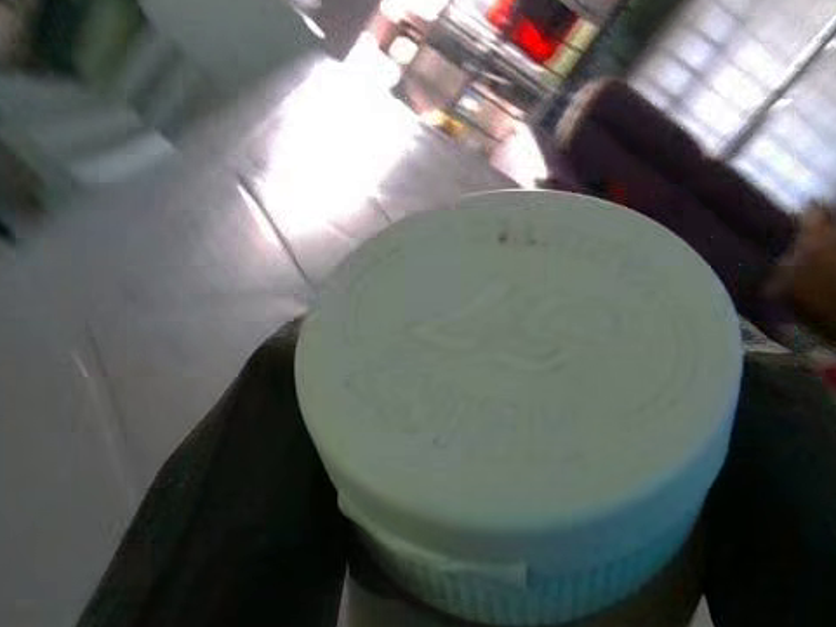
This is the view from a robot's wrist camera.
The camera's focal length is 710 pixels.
The breadth of the white cap is about 4.0 centimetres.
The estimated depth of the white cap from the camera is 6.3 centimetres.
